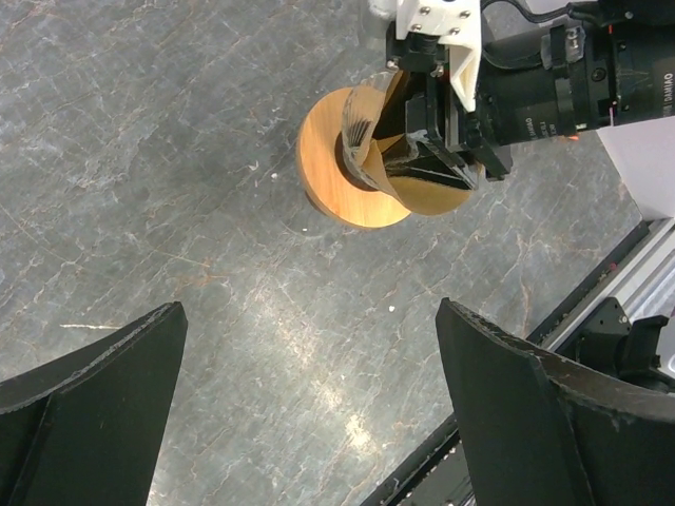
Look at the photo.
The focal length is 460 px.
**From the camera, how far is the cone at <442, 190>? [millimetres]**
296 millimetres

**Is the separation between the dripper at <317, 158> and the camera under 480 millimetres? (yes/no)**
yes

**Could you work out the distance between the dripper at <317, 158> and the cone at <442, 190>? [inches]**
4.4 inches

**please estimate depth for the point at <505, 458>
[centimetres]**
9.9 centimetres

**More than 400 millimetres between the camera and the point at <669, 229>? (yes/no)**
yes

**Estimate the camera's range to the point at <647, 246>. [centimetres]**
74.0 centimetres

